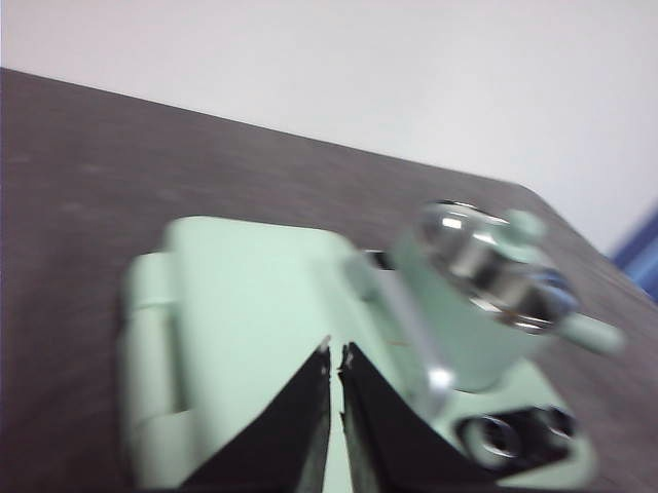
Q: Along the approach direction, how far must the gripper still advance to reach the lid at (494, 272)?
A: The forward offset of the lid at (494, 272) from the gripper's fingertips along the tool axis is 25.5 centimetres.
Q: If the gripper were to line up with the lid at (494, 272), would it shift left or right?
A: Relative to my fingers, the lid at (494, 272) is on my right.
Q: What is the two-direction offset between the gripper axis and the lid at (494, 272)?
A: The sideways and vertical offset from the gripper's axis to the lid at (494, 272) is 13.1 centimetres right and 8.7 centimetres down.
